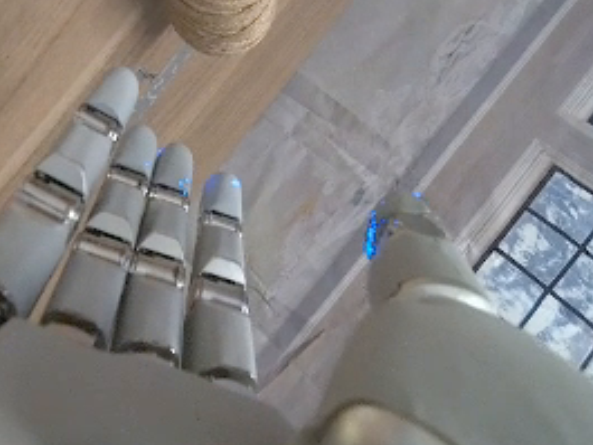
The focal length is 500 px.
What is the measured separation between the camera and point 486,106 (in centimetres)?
64.0

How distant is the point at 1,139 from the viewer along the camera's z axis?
0.803 ft

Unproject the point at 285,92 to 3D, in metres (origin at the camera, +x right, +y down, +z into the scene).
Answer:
(-0.020, -0.150, 0.643)

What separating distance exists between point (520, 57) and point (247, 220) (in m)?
0.361

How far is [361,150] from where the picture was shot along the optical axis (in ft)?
2.052

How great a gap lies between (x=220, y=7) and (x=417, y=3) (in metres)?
0.481

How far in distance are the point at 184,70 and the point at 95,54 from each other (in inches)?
4.54

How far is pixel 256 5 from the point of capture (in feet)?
0.894

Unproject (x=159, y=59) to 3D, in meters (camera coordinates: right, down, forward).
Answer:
(-0.099, -0.108, 0.344)

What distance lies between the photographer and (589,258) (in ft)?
1.985

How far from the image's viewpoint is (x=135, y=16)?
0.958 feet

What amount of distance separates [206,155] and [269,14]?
265 mm

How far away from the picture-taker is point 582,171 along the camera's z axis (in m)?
0.625

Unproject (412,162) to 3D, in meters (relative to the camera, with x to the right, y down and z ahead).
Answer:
(0.125, -0.063, 0.622)

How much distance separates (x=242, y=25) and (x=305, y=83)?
37.3 centimetres

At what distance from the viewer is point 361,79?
0.649 meters

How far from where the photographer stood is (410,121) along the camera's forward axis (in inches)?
24.98
